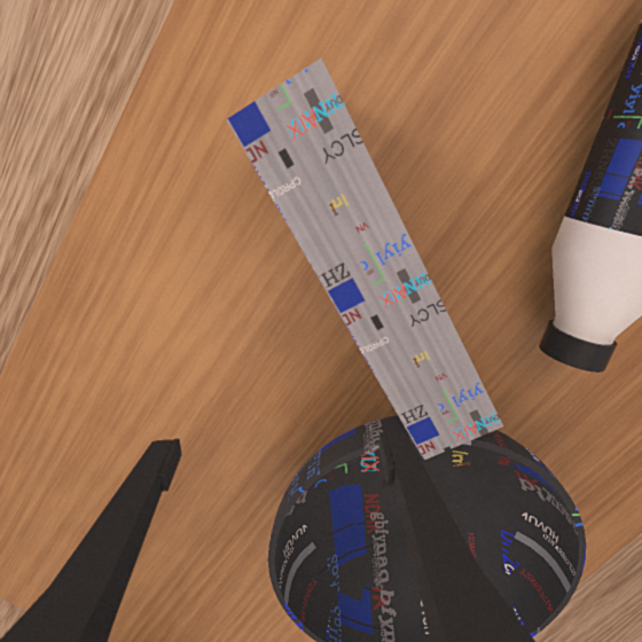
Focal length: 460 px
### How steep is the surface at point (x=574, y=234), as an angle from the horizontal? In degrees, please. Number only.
76

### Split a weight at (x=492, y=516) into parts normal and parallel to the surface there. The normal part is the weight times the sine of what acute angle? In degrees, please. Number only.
60

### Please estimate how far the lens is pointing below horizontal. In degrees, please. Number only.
69

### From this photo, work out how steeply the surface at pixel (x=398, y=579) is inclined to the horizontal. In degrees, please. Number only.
38

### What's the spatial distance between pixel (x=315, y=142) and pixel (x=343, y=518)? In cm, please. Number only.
23.2

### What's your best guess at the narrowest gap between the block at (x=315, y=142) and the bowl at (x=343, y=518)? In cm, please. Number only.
0.9

